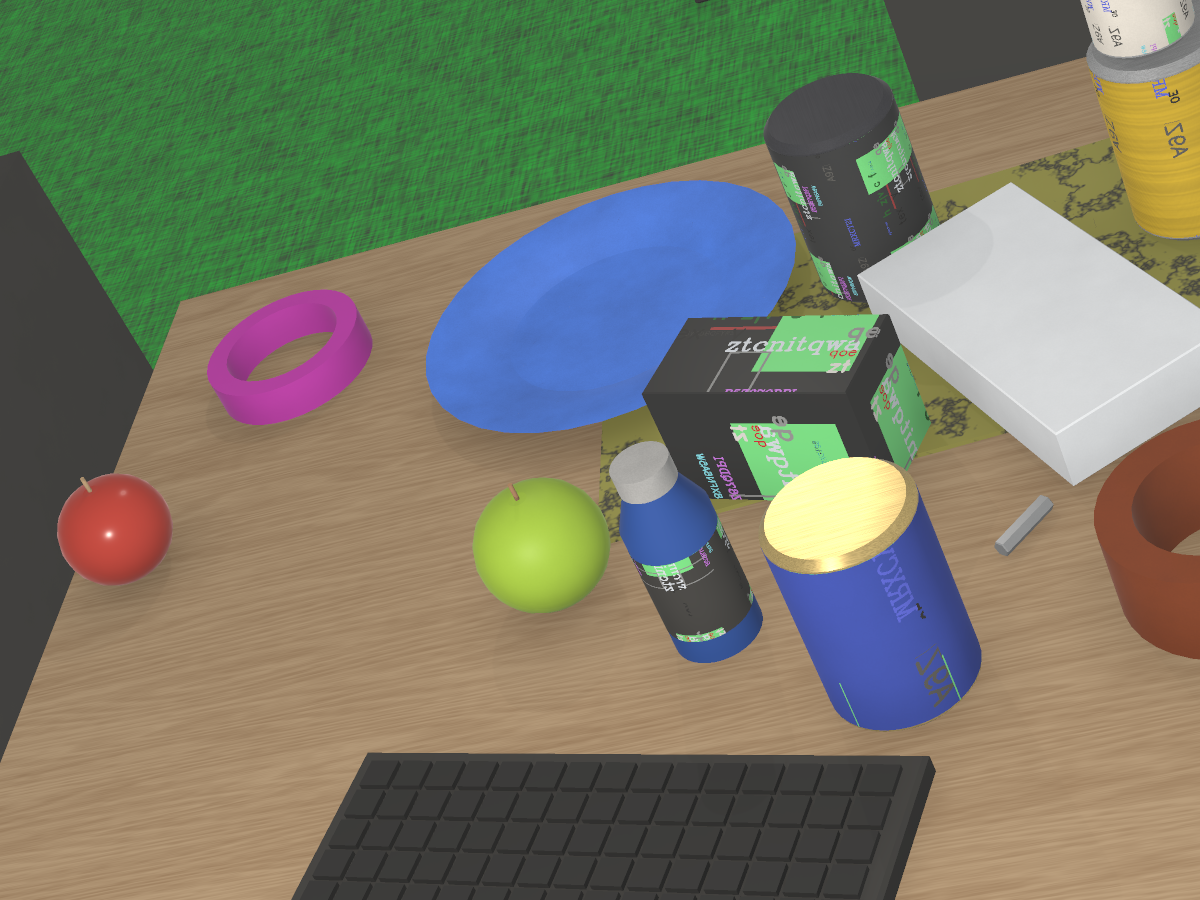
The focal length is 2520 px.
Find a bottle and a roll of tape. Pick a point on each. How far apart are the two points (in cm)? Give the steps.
Bottle: at (683, 556), depth: about 119.4 cm
Roll of tape: at (301, 380), depth: about 153.9 cm
Offset across the image: about 24.1 cm
Depth offset = 153.9 - 119.4 = 34.5 cm
Distance = sqrt(offset across the image^2 + depth offset^2) = sqrt(24.1^2 + 34.5^2) = 42.1 cm
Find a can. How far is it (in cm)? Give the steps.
Pixel: (871, 593)
Edges: (818, 466), (922, 724)
Span in pixels = sqrt((922 - 818)^2 + (724 - 466)^2) = 278 px
Actual span: about 12.6 cm
Distance from the camera = focal length * actual span / span in pixels = 2520 * 12.6 / 278 = 114.2 cm
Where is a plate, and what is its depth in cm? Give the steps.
Pixel: (603, 303)
Edges: (454, 415), (757, 193)
Span in pixels = sqrt((757 - 454)^2 + (415 - 193)^2) = 376 px
Actual span: about 23.1 cm
Distance from the camera = focal length * actual span / span in pixels = 2520 * 23.1 / 376 = 154.8 cm
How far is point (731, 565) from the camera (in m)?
1.22
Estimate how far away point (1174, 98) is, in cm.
128.6
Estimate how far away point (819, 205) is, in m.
1.37
